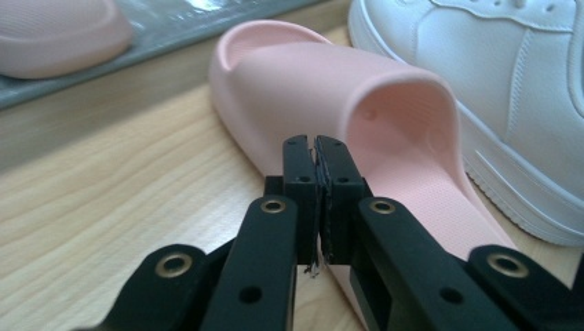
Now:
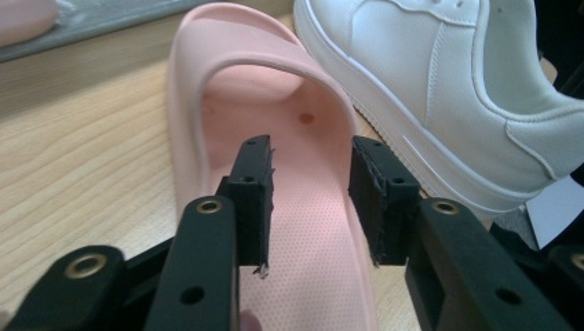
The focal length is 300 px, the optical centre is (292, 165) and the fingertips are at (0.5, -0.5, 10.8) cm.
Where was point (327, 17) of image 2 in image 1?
[388, 27]
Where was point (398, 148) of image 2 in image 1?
[469, 164]
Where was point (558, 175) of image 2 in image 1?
out of view
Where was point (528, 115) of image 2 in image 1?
out of view
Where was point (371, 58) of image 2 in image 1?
[439, 69]
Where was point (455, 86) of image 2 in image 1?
[545, 97]
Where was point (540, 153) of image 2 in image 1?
out of view
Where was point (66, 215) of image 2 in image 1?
[145, 230]
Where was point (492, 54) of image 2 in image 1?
out of view
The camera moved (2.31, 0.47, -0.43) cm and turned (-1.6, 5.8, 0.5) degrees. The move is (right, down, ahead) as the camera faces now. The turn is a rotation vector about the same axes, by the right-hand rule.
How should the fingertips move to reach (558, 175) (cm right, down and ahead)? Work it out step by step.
Same point in image 1: out of view, so can't triangulate
Depth by eye ≈ 16.9 cm
Right of the camera ≈ 15.2 cm
Down from the camera ≈ 0.6 cm
Offset = (right, down, depth) - fingertips = (15.2, 0.6, 16.9) - (0.5, -0.5, 10.8) = (14.7, 1.1, 6.1) cm
Would closing now pinch that exact spot? no
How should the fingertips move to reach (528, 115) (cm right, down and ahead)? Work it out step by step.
Same point in image 1: out of view, so can't triangulate
Depth by eye ≈ 16.0 cm
Right of the camera = (x - centre x) × depth / focal length = (528 - 292) × 16.0 / 300 = 12.6 cm
Down from the camera = (y - centre y) × depth / focal length = (115 - 165) × 16.0 / 300 = -2.7 cm
Offset = (right, down, depth) - fingertips = (12.6, -2.7, 16.0) - (0.5, -0.5, 10.8) = (12.1, -2.2, 5.2) cm
Would closing now pinch that exact spot? no
